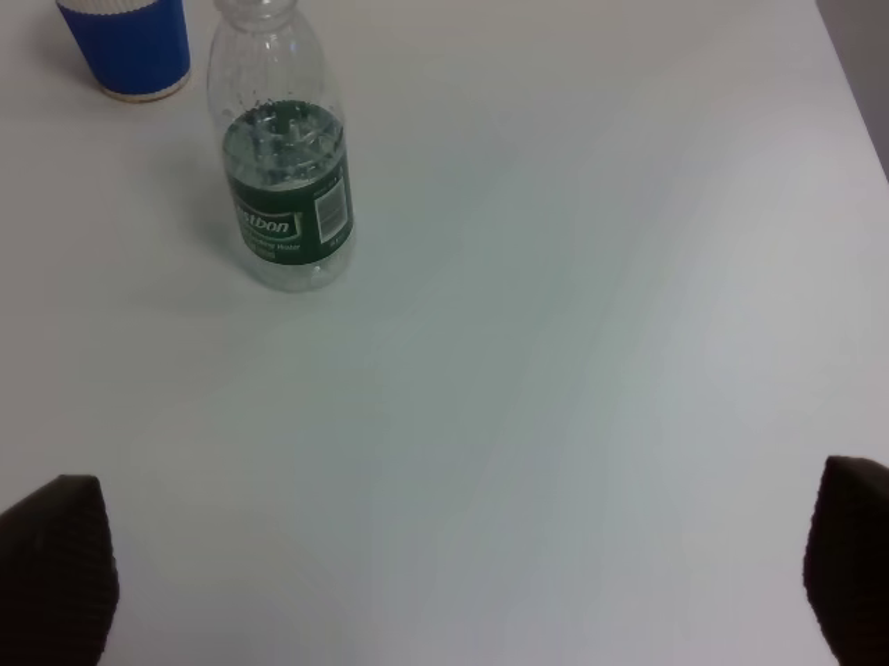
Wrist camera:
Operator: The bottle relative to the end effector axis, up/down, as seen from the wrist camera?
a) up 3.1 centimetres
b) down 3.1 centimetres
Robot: a)
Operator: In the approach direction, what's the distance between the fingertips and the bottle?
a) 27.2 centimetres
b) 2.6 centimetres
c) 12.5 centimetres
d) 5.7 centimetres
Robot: a)
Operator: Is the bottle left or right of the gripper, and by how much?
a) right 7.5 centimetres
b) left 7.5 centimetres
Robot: b)
